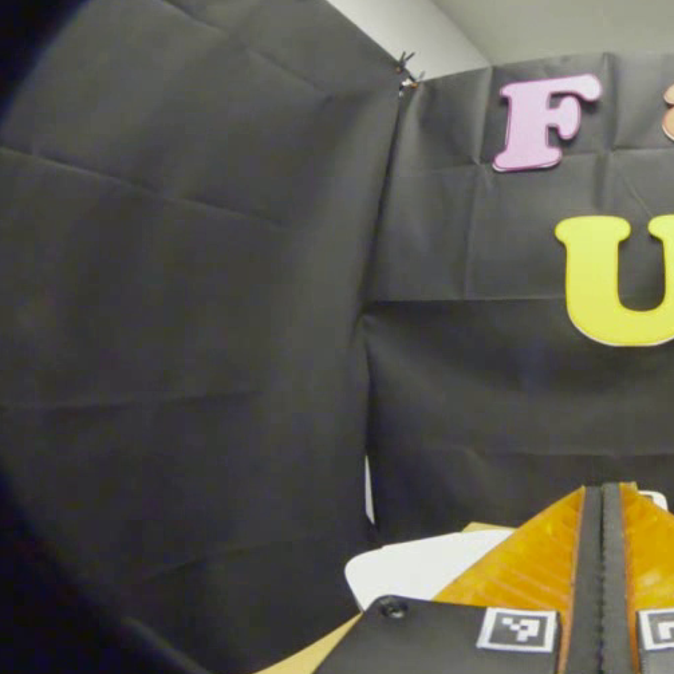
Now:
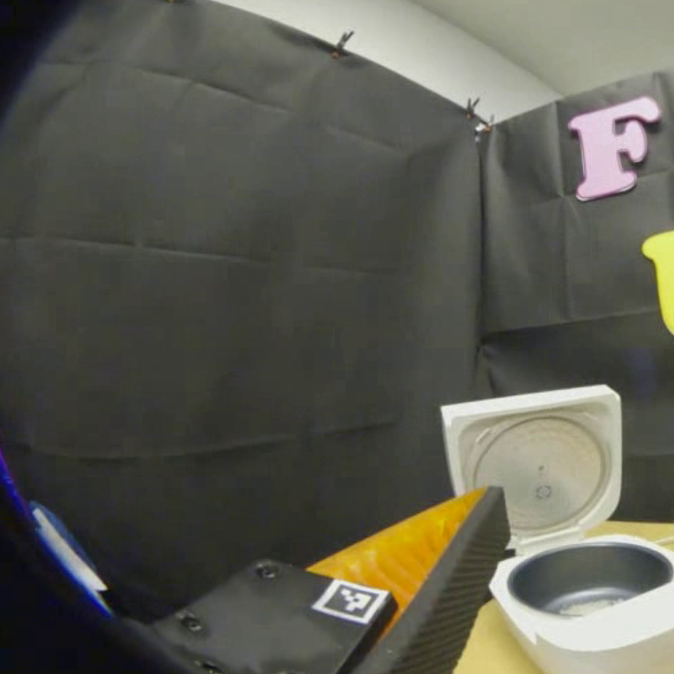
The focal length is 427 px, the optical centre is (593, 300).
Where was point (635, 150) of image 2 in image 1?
[566, 127]
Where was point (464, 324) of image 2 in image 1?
[347, 288]
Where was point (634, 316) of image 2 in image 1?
[535, 302]
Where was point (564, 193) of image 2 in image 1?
[480, 161]
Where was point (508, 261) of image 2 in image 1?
[405, 226]
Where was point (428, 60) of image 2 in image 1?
[377, 9]
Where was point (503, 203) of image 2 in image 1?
[412, 163]
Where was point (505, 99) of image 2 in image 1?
[439, 58]
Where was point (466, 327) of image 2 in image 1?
[350, 292]
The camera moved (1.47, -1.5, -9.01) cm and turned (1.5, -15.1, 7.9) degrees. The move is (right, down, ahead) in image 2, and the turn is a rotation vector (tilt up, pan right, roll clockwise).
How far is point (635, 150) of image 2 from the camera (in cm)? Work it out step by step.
Same point in image 1: (566, 127)
Lens distortion: too large to triangulate
Estimated depth ≈ 116.1 cm
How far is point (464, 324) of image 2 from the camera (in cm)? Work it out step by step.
Same point in image 1: (347, 288)
Lens distortion: too large to triangulate
Estimated depth ≈ 123.1 cm
